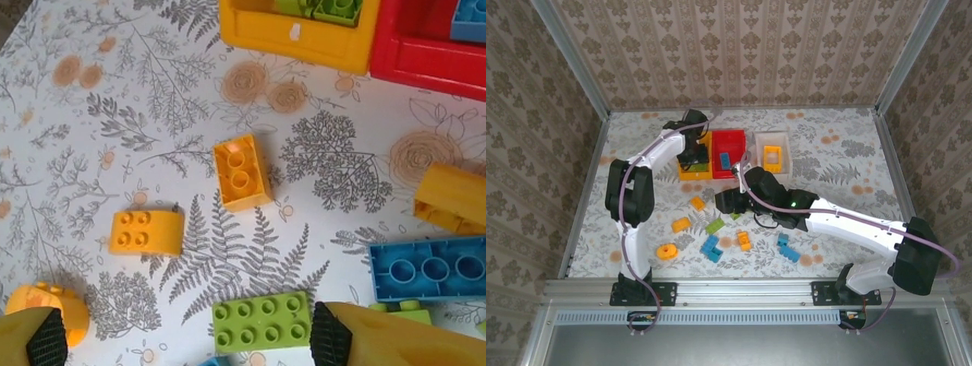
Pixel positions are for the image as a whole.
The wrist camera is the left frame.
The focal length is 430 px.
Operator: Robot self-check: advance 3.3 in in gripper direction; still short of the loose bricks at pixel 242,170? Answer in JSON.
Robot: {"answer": true}
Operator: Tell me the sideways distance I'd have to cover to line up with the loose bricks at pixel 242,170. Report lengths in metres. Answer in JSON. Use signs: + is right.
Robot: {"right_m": 0.042}
